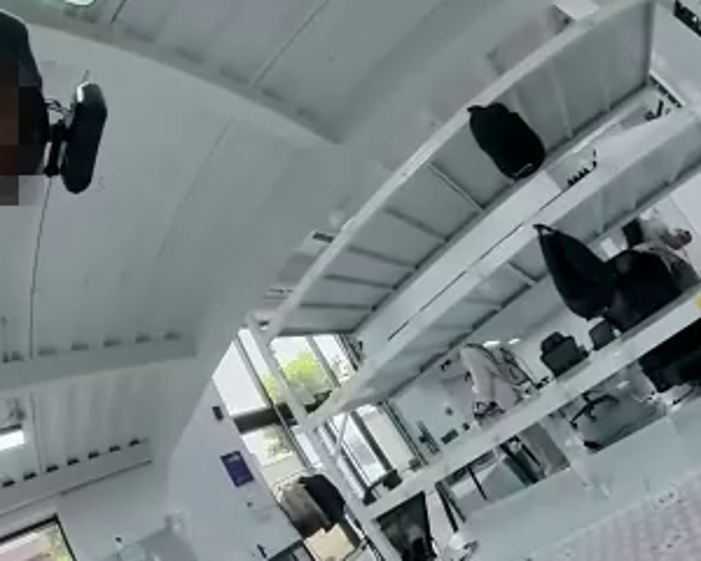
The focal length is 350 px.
[INFO] depth reading for the spot at <251, 520>: 3.67 metres
[INFO] farther of the spot at <407, 361> and the spot at <375, 510>: the spot at <407, 361>
[INFO] nearer item, the spot at <442, 192> vs the spot at <368, 295>: the spot at <442, 192>
[INFO] Distance (the spot at <368, 295>, the spot at <375, 510>): 0.98 metres
